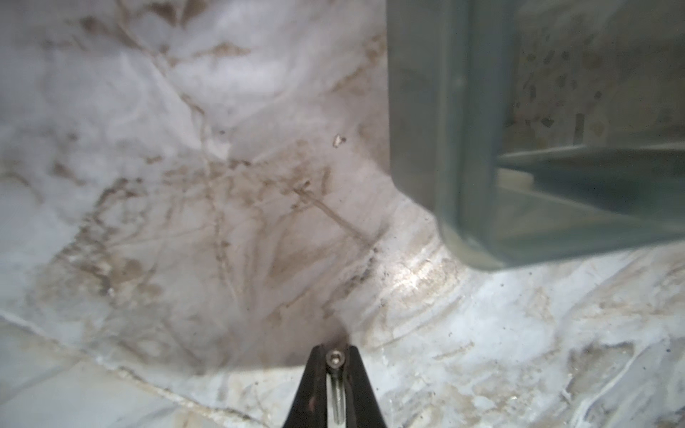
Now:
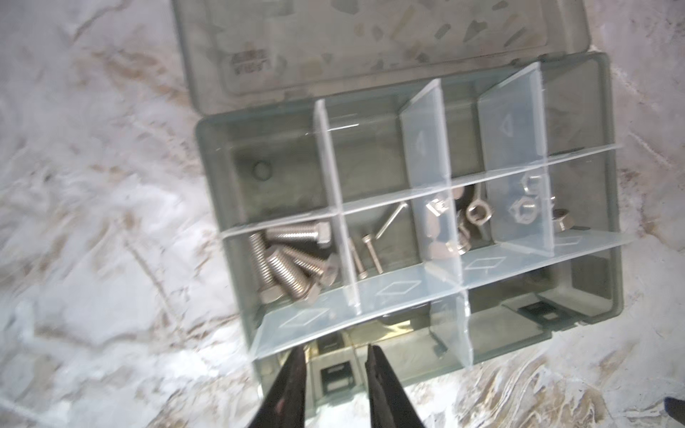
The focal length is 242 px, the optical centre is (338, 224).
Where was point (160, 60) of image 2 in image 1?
out of view
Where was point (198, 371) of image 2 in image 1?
[175, 135]
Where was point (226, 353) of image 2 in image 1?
[256, 95]
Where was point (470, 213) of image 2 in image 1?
out of view
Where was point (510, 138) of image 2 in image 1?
out of view
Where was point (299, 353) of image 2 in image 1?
on the gripper
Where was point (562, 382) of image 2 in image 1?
out of view
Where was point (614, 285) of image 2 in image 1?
out of view
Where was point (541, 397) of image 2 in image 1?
out of view
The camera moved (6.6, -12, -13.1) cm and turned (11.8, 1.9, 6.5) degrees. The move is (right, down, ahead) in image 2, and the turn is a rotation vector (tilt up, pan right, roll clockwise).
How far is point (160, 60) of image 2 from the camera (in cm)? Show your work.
Same point in image 1: out of view, so can't triangulate
Depth ≈ 17.9 cm
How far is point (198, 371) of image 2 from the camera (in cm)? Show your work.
Same point in image 1: (175, 135)
Lens distortion: small, but non-square pixels can throw off triangulation
Depth ≈ 20.4 cm
